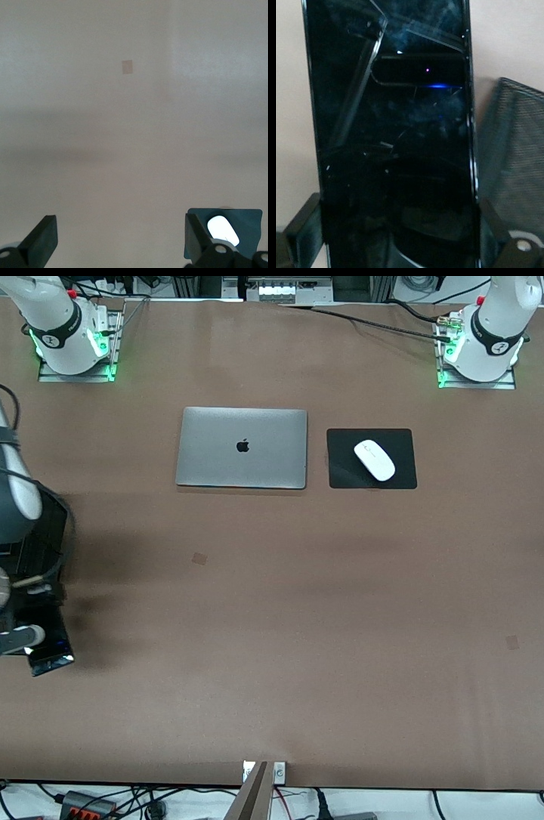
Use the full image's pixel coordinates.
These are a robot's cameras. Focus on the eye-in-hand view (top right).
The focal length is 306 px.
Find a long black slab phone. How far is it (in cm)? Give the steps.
Pixel: (389, 134)
Edges: (313, 126), (473, 117)
Size in pixels = √((473 - 313)² + (126 - 117)²) = 160 px
True size ≈ 6.7 cm
Distance from the camera = focal length × true size / size in pixels = 306 × 6.7 / 160 = 12.8 cm
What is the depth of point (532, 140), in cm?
33.2
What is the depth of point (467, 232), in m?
0.129
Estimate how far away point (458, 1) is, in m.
0.118
